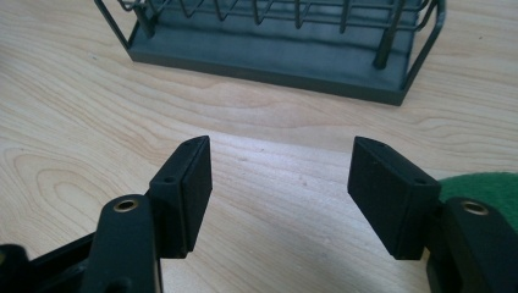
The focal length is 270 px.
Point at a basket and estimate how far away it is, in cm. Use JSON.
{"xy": [275, 49], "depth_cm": 20.0}
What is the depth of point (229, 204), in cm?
16.0
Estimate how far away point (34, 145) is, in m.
0.206
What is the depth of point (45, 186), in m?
0.184
